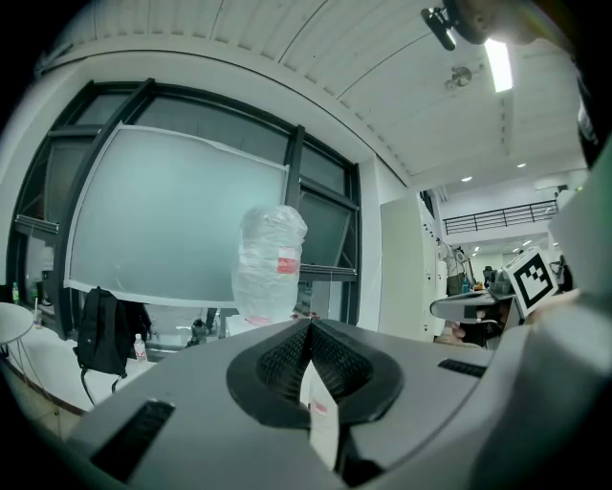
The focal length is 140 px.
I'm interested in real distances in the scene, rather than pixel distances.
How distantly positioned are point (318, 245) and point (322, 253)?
90 mm

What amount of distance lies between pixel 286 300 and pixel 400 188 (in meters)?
2.505

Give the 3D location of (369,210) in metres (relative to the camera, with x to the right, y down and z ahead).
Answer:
(0.727, -0.432, 1.599)

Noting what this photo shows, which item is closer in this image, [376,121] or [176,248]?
[176,248]

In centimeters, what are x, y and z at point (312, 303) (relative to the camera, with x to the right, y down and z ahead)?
(4.7, 57.9, 141.3)

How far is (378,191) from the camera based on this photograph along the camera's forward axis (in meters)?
1.525

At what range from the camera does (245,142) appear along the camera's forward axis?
1.091m

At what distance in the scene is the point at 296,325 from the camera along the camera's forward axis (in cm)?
9.8

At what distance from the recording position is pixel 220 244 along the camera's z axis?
3.015ft

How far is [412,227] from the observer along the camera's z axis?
116.2cm

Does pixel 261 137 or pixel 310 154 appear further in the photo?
pixel 310 154

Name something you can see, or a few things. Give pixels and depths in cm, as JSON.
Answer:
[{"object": "bottle", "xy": [270, 264], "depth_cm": 48.7}]

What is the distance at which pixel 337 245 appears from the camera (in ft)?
5.244

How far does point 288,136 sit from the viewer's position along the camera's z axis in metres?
1.356

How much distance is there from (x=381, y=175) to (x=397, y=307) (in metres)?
1.575

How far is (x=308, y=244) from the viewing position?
136.1 centimetres

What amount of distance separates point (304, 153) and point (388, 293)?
1723mm

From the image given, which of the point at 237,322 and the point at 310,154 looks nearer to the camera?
the point at 237,322
